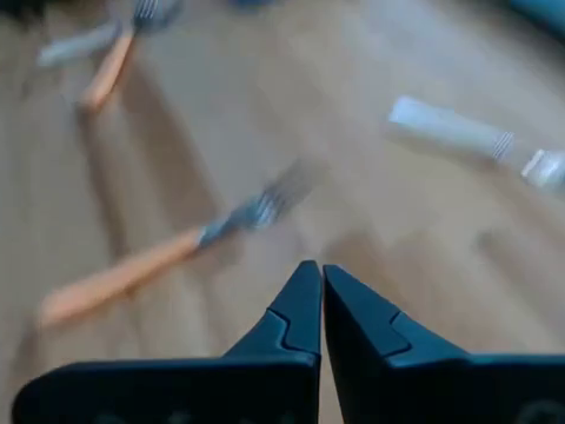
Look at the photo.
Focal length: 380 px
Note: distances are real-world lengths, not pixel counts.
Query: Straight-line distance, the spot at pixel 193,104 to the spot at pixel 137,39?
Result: 5.1 in
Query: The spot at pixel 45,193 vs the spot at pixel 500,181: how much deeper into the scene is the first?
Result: 1.7 in
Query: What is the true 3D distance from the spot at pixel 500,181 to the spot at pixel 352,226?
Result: 4.4 in
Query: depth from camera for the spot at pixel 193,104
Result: 13.8 in
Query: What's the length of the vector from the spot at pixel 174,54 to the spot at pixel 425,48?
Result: 9.7 in
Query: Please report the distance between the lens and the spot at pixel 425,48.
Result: 14.0 in
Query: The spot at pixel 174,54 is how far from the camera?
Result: 15.4 in
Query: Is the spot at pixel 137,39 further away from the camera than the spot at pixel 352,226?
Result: Yes
